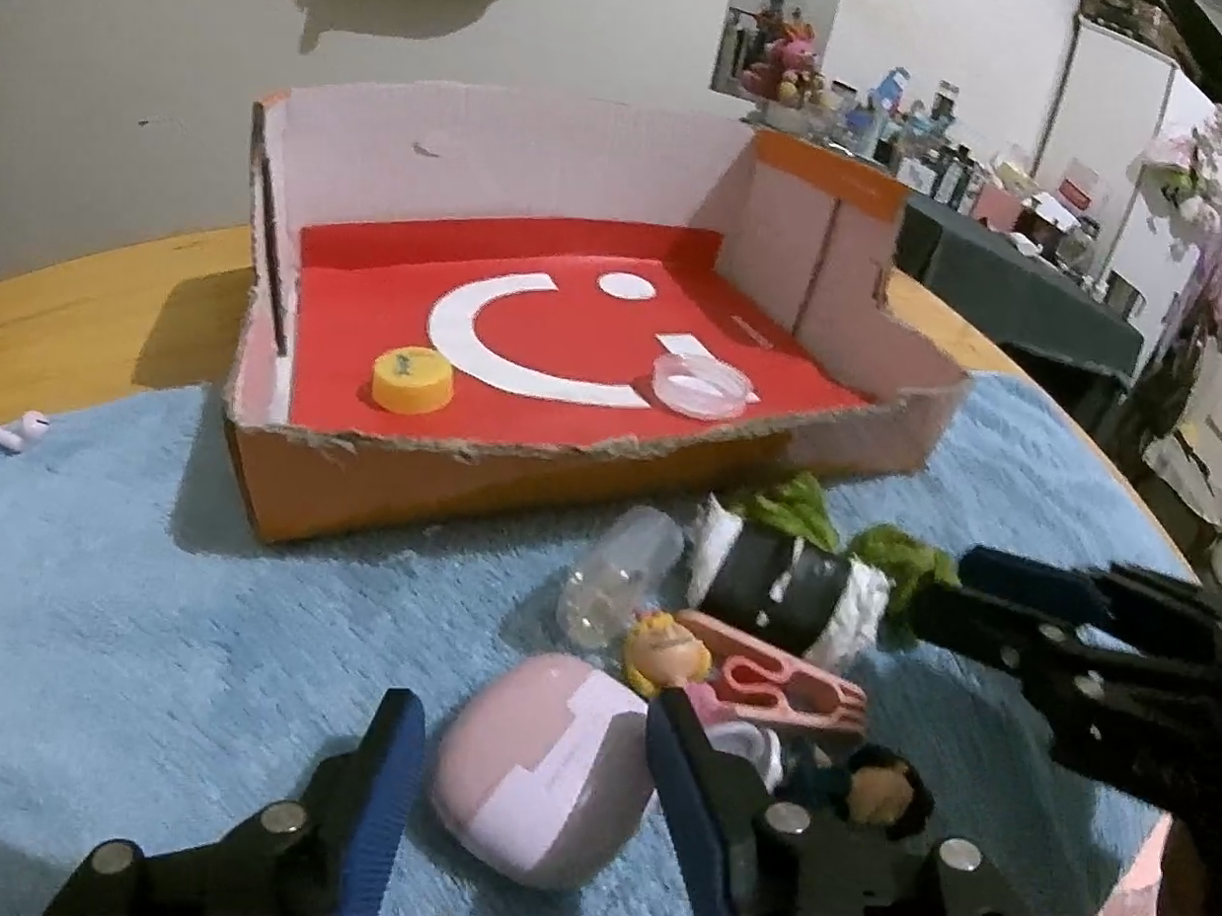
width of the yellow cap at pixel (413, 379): 3.0 centimetres
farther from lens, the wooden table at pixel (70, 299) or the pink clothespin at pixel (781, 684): the wooden table
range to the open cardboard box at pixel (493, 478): 16.1 centimetres
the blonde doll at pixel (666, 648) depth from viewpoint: 14.8 centimetres
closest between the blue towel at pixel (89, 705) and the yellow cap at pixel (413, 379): the blue towel
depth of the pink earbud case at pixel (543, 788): 9.7 centimetres
